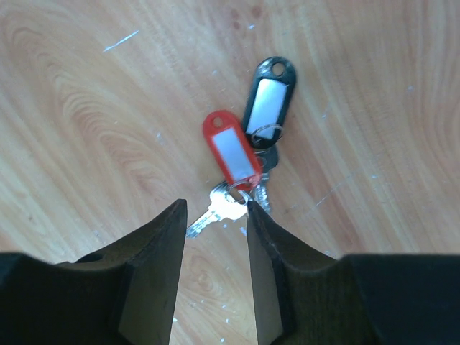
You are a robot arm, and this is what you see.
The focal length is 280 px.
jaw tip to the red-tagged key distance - 31 millimeters
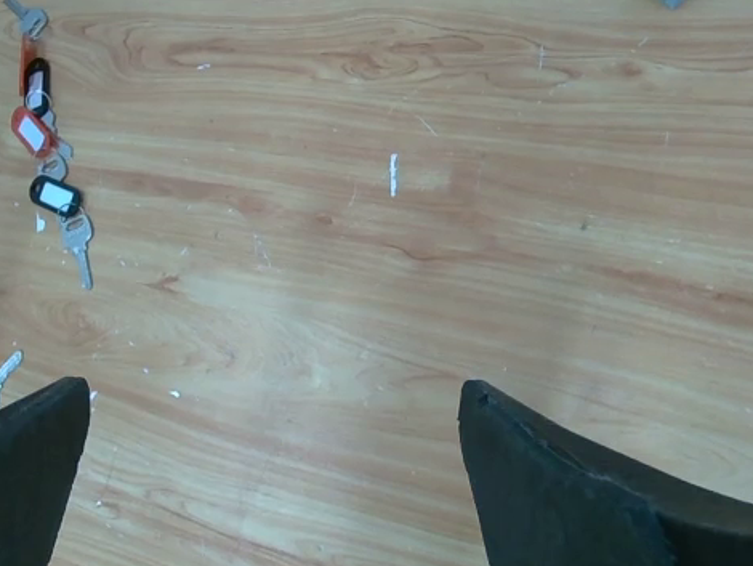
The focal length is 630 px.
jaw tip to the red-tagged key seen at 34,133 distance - 386 millimeters
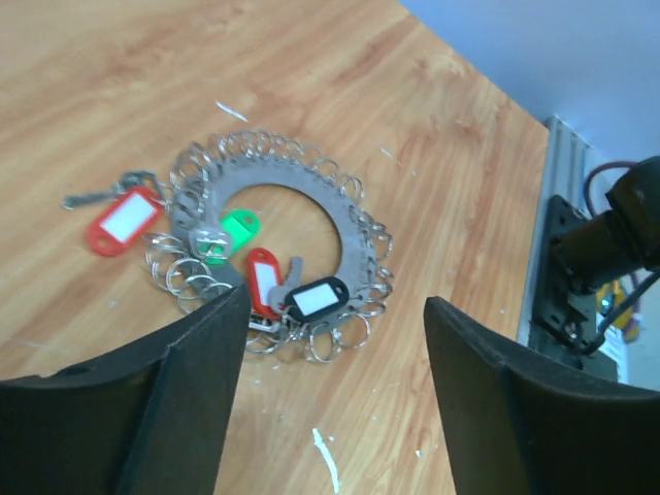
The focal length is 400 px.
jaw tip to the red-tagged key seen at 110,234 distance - 143 millimeters
